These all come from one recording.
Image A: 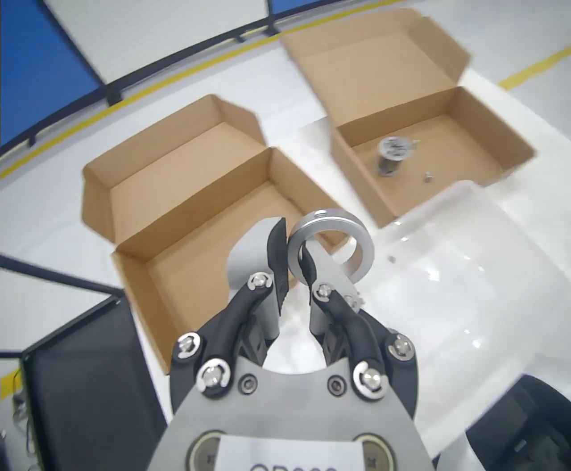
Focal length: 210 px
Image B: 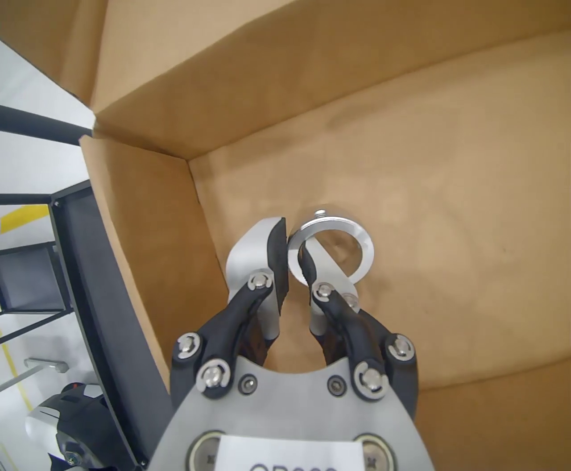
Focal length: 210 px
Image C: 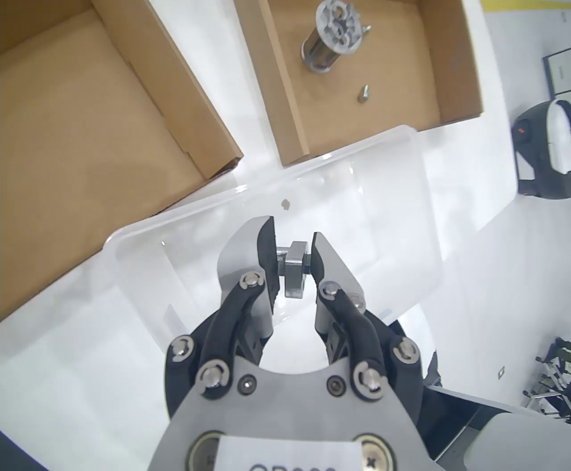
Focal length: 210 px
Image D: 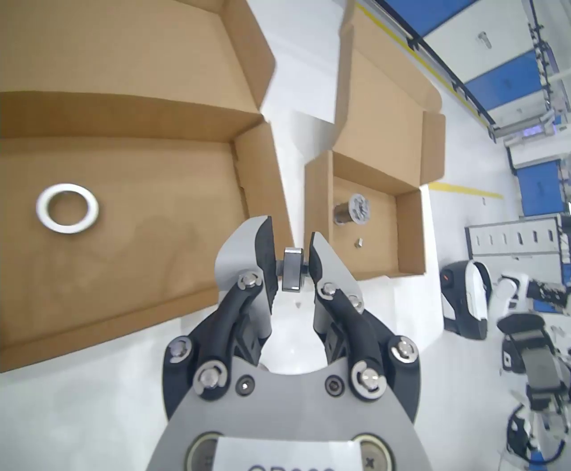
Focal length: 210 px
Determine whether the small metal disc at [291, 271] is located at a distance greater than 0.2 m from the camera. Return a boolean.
False
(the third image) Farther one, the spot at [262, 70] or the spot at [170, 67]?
the spot at [262, 70]
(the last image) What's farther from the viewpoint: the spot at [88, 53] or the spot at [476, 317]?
I think the spot at [476, 317].
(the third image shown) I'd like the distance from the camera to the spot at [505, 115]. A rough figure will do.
Its depth is about 0.44 m.
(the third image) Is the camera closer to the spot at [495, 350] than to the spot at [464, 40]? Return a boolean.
False
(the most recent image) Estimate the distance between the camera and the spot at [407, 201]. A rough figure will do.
Close to 0.53 m.
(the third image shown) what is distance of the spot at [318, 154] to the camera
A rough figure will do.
That's 0.28 m.
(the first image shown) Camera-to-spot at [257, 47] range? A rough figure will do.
Close to 1.55 m.
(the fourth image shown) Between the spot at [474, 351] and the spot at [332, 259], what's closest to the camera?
The spot at [332, 259] is the nearer one.
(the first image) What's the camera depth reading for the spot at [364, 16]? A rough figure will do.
It's roughly 0.44 m from the lens.
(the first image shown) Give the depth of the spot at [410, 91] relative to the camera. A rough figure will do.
Approximately 0.42 m.
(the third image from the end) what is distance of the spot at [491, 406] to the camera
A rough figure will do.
About 0.12 m from the camera.
